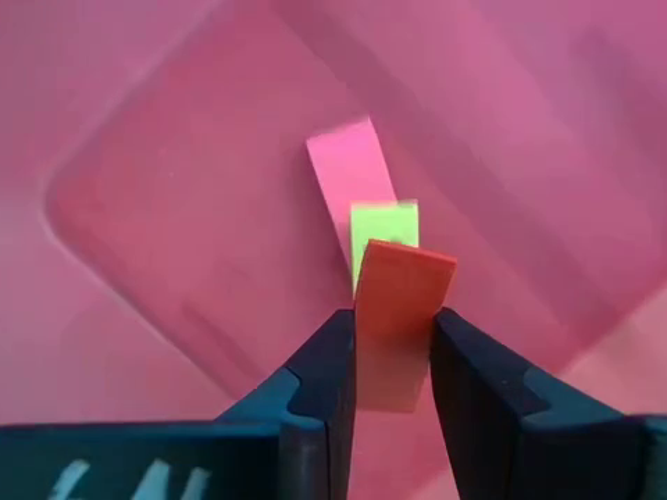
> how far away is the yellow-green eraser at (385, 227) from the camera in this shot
12.9 cm.
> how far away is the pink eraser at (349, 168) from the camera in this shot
14.0 cm.
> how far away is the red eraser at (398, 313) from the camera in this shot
10.1 cm.
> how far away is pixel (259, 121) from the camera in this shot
14.2 cm.
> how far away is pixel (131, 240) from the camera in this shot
14.9 cm.
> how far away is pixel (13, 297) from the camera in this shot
15.3 cm.
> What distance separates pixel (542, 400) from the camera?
6.2 cm.
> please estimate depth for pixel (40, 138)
14.4 cm.
